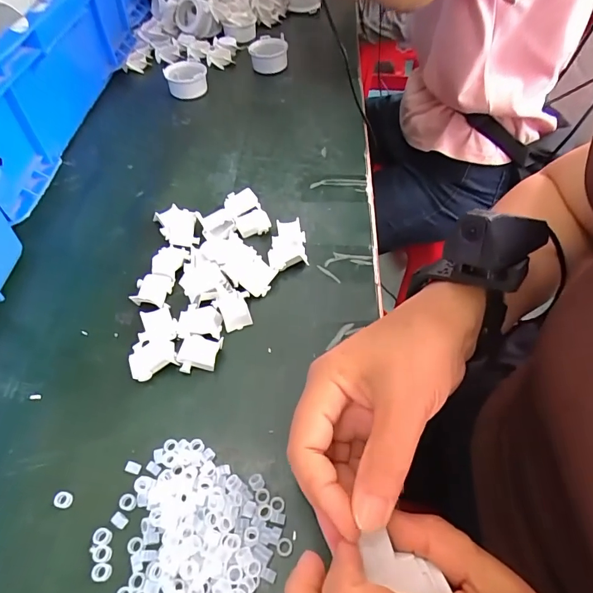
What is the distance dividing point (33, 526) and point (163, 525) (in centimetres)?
8.0

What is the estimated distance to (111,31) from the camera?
539 millimetres

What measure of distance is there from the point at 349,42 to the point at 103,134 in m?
0.330

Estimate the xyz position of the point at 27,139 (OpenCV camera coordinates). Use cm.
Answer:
(-25.6, -14.9, 39.6)

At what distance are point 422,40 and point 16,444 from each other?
81.6 centimetres

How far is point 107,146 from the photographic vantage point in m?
0.468

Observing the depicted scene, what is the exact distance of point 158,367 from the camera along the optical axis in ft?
0.970

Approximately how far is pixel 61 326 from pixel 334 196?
27.3cm

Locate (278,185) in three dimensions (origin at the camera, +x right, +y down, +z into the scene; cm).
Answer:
(-1.9, -11.5, 42.8)

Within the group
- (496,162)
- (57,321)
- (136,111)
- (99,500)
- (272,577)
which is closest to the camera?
(272,577)

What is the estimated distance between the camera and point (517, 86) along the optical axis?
2.003ft

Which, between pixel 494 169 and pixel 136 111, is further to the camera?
pixel 494 169

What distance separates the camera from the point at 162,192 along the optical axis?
1.370 ft

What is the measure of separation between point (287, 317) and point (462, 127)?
1.756ft

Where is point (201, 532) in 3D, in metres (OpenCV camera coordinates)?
(-0.053, 0.132, 0.232)

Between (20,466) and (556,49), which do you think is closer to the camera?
(20,466)

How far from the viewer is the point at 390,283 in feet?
4.479

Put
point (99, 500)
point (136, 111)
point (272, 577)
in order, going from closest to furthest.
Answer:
point (272, 577) → point (99, 500) → point (136, 111)

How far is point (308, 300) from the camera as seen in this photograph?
1.127 feet

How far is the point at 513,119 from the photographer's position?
639 millimetres

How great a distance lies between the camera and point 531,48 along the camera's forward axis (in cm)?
58.3

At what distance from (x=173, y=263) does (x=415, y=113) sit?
57.3 centimetres

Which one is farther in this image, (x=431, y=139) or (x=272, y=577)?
(x=431, y=139)
